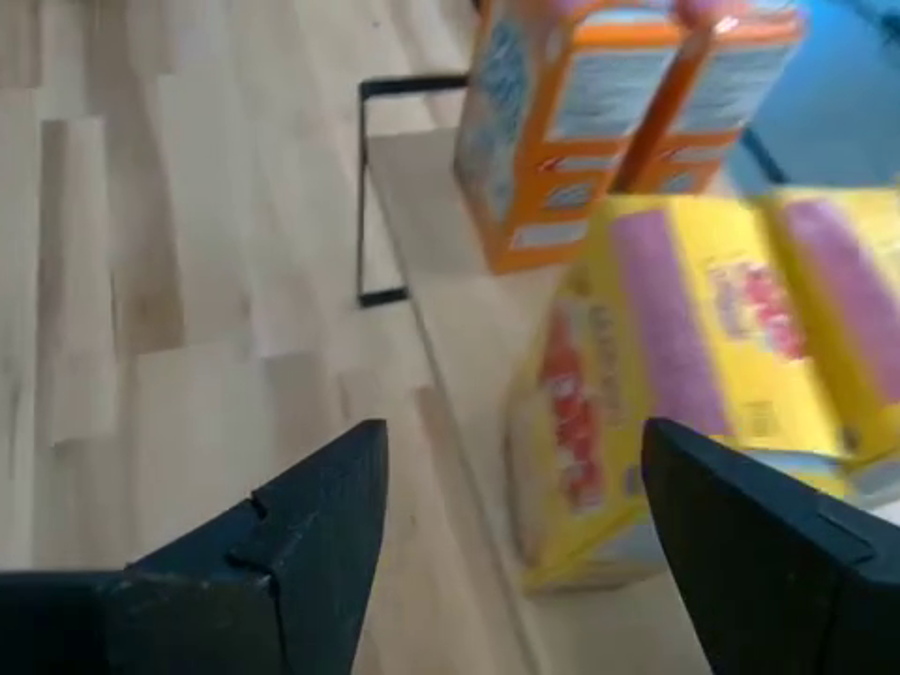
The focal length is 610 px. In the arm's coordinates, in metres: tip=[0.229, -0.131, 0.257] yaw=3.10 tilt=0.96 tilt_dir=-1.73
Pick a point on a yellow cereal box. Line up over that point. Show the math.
Yellow cereal box: at (668, 340)
Where the gripper would land: (401, 644)
Offset right in the image ≈ 0.032 m
Offset up in the image ≈ 0.024 m
Image right, in the arm's axes = (cos(yaw), sin(yaw)) = (cos(3.10), sin(3.10)) = (-0.999, 0.042)
Image up, in the arm's axes = (-sin(yaw), cos(yaw)) = (-0.042, -0.999)
Move = offset right * image right + offset up * image up = 0.032 * (-0.999, 0.042) + 0.024 * (-0.042, -0.999) = (-0.033, -0.023) m
New position = tip + move = (0.229, -0.131) + (-0.033, -0.023) = (0.196, -0.154) m
Distance to move = sqrt((-0.033)^2 + (-0.023)^2) = 0.040 m
Already lined up (within 0.02 m)? 0.040 >= 0.02, so no
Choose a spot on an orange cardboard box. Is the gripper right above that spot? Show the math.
Orange cardboard box: at (572, 55)
Where the gripper would land: (401, 644)
Offset right in the image ≈ 0.023 m
Offset up in the image ≈ 0.129 m
Image right, in the arm's axes = (cos(yaw), sin(yaw)) = (cos(3.10), sin(3.10)) = (-0.999, 0.042)
Image up, in the arm's axes = (-sin(yaw), cos(yaw)) = (-0.042, -0.999)
Move = offset right * image right + offset up * image up = 0.023 * (-0.999, 0.042) + 0.129 * (-0.042, -0.999) = (-0.028, -0.128) m
New position = tip + move = (0.229, -0.131) + (-0.028, -0.128) = (0.201, -0.259) m
Distance to move = sqrt((-0.028)^2 + (-0.128)^2) = 0.131 m
Lined up (within 0.02 m)? 0.131 >= 0.02, so no
